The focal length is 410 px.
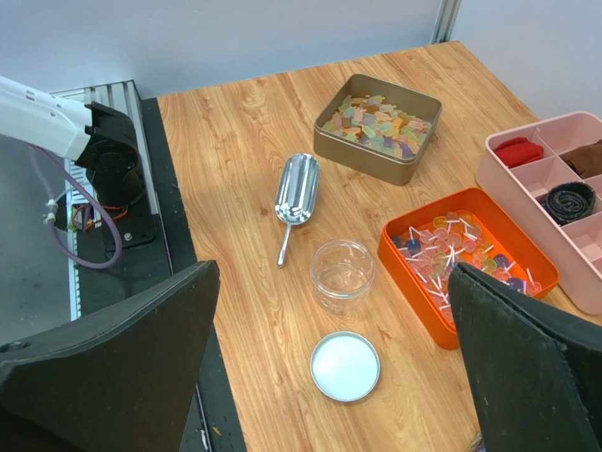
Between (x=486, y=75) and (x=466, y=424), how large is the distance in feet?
2.397

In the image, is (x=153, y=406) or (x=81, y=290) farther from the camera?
(x=81, y=290)

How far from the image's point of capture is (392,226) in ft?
1.929

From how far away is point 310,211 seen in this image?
1.983 feet

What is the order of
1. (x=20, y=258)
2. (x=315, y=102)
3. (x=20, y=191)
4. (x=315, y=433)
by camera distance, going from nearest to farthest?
1. (x=315, y=433)
2. (x=20, y=258)
3. (x=20, y=191)
4. (x=315, y=102)

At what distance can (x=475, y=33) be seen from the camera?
88.1 centimetres

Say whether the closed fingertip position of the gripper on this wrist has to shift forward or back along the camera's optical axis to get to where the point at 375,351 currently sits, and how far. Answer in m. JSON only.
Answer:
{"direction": "forward", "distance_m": 0.355}

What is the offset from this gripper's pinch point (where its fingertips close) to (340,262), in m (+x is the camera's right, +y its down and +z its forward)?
(0.048, 0.036, 0.443)

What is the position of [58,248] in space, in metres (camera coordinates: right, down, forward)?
(-0.346, 0.032, 0.607)

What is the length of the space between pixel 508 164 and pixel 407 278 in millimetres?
274

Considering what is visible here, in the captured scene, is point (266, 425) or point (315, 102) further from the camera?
point (315, 102)

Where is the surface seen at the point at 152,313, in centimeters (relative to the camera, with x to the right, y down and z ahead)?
(-3.6, 2.1, 10.1)

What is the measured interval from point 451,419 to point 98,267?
50.2 centimetres

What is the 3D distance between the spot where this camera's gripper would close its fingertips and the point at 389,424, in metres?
0.392

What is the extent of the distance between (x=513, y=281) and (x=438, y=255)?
0.365 feet

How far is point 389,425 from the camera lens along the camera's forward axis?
1.517 ft

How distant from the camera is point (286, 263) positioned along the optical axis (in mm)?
592

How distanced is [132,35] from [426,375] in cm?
76.7

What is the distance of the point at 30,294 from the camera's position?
1.854 feet

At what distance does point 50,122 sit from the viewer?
0.498 metres

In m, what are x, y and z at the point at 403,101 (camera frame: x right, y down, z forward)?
(0.199, -0.240, 0.766)

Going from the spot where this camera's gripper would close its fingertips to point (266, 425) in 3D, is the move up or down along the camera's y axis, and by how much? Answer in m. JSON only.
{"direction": "down", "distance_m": 0.212}

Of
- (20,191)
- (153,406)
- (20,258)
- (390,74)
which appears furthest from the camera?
(390,74)

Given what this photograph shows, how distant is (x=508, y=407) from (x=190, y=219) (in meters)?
0.592

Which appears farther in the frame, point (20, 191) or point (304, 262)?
point (20, 191)

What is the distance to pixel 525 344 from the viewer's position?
0.278ft

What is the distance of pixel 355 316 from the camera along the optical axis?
543mm
